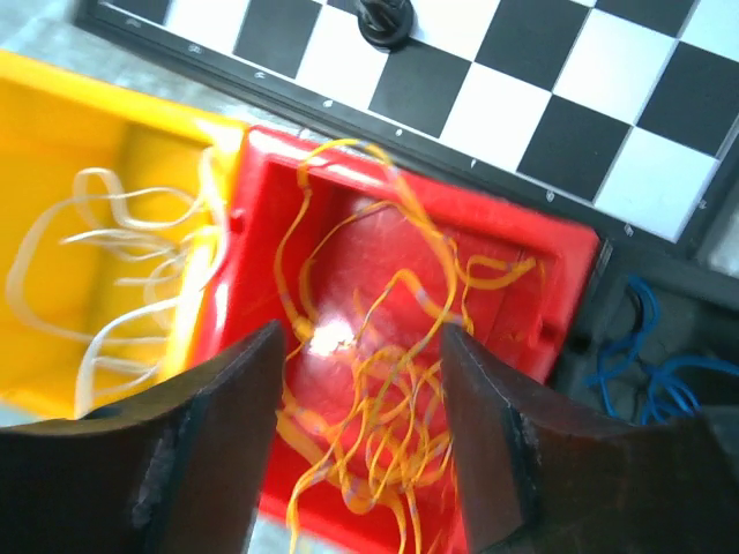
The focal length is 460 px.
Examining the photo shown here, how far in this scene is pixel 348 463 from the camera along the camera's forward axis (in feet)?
0.77

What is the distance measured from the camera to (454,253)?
21.4cm

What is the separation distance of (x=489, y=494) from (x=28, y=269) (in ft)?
0.76

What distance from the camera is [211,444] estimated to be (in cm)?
8.3

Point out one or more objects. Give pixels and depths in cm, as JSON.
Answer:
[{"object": "black bin", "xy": [681, 312], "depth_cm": 20.2}, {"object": "red bin", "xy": [462, 214], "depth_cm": 14.6}, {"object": "yellow bin", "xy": [69, 127], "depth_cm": 20.8}]

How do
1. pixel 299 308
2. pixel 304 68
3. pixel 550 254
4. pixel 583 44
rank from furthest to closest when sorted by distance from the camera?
pixel 299 308 → pixel 304 68 → pixel 583 44 → pixel 550 254

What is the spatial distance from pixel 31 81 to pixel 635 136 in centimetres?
23.5

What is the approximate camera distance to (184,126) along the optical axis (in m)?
0.16

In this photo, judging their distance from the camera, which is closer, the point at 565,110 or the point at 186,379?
the point at 186,379

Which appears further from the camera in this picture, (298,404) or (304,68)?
(298,404)

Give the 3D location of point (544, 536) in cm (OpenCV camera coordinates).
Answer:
(2.3, 3.6, 6.2)

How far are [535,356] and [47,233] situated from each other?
0.23m

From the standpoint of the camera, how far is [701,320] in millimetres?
201

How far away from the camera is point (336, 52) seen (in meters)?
0.20

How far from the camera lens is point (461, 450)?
10.7 centimetres

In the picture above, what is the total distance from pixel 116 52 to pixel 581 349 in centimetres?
27.0

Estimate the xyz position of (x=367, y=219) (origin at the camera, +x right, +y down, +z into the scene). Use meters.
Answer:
(-0.005, -0.027, 0.223)

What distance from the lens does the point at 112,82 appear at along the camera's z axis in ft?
0.80
